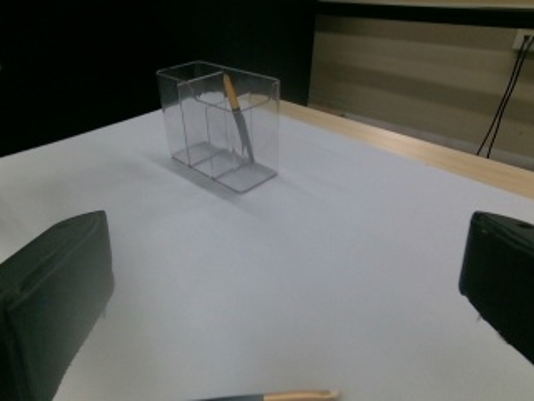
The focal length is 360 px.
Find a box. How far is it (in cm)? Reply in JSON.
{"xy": [241, 119], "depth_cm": 32.1}
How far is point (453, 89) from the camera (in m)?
1.361
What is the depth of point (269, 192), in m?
0.357
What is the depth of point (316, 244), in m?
0.290
